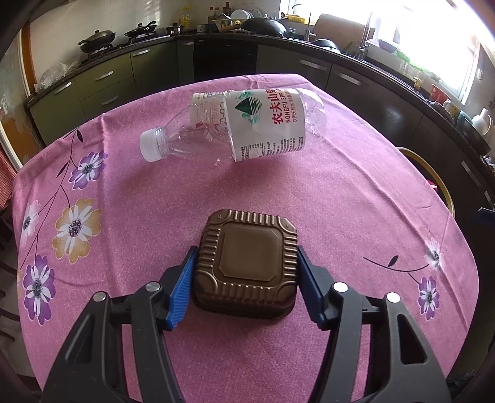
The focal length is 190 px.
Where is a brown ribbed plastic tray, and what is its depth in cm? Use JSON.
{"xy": [244, 273], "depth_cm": 9.7}
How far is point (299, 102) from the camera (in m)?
0.145
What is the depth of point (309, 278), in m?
0.086
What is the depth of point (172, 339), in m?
0.090
